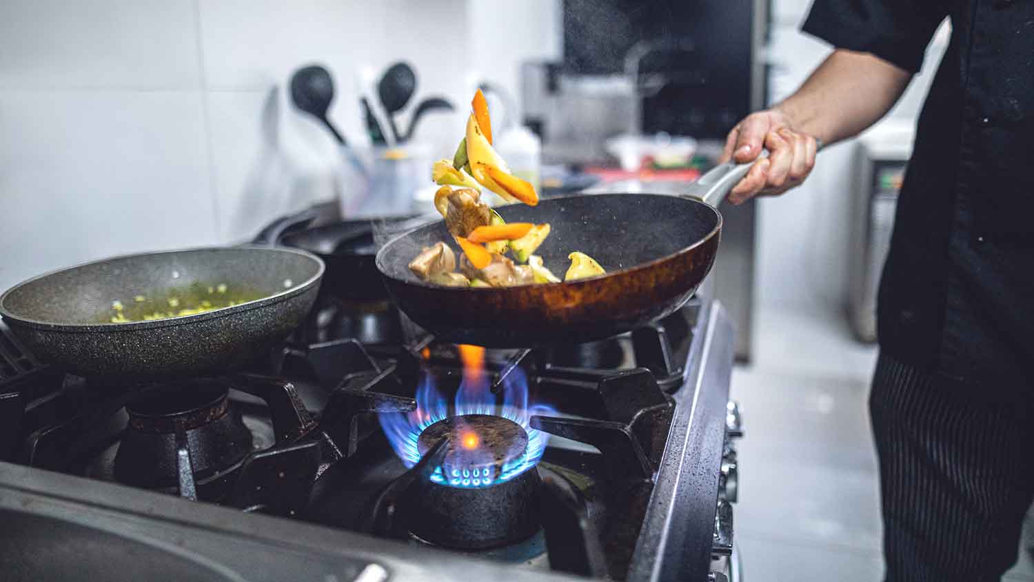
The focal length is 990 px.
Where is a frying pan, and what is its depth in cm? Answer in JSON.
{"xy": [578, 308], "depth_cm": 72.7}
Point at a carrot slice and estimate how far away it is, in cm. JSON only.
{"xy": [500, 232], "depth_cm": 78.9}
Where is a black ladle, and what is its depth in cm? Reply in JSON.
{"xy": [396, 92], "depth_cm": 141.9}
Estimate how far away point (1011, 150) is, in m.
0.991
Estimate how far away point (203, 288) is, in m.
0.955
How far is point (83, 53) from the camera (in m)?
1.050
